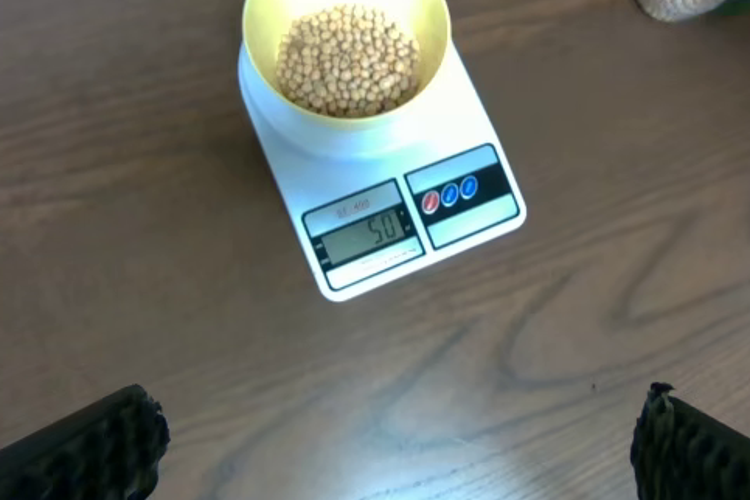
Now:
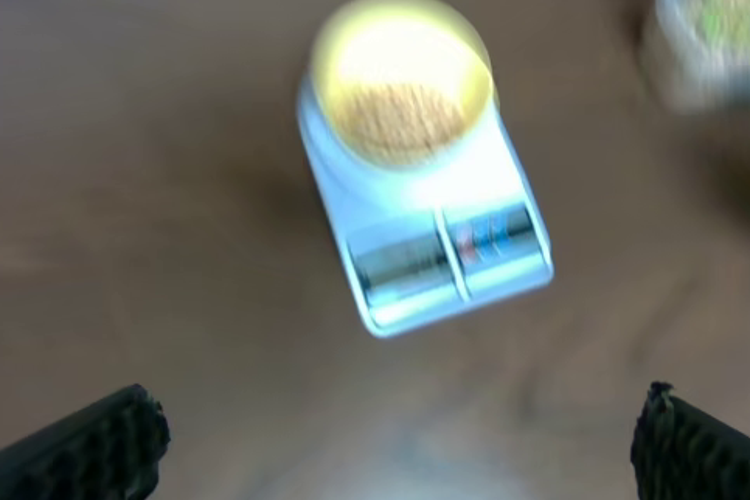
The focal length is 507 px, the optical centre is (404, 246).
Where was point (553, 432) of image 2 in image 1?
[532, 390]
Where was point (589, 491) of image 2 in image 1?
[571, 447]
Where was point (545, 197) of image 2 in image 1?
[517, 138]
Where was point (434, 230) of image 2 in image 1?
[392, 183]
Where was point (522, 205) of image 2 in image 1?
[489, 148]
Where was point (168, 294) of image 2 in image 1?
[108, 272]
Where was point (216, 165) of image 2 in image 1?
[148, 126]
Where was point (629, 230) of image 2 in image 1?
[610, 168]
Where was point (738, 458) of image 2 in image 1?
on the gripper
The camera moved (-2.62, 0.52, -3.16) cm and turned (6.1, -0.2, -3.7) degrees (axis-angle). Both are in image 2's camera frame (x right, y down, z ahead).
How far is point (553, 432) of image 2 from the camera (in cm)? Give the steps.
In image 1: (532, 390)
Lens distortion: small
Without the rotation = (532, 390) rotated by (-6.1, 0.2, 3.7) degrees = (527, 459)
Shift in y = 459 - 432 = 27 px
Pixels from centre = 459 - 246 = 213 px
Depth = (focal length × move down - pixels from centre × move ahead) / shift = (507 × 0.52 - 213 × (-3.16)) / 27 = (263.64 - (-673.08)) / 27 = 936.72 / 27 = 34.7 cm
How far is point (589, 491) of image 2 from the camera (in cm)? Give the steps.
In image 1: (571, 447)
Lens distortion: small
Without the rotation = (571, 447) rotated by (-6.1, 0.2, 3.7) degrees = (566, 524)
Shift in y = 524 - 491 = 33 px
Pixels from centre = 524 - 246 = 278 px
Depth = (focal length × move down - pixels from centre × move ahead) / shift = (507 × 0.52 - 278 × (-3.16)) / 33 = (263.64 - (-878.48)) / 33 = 1142.12 / 33 = 34.6 cm
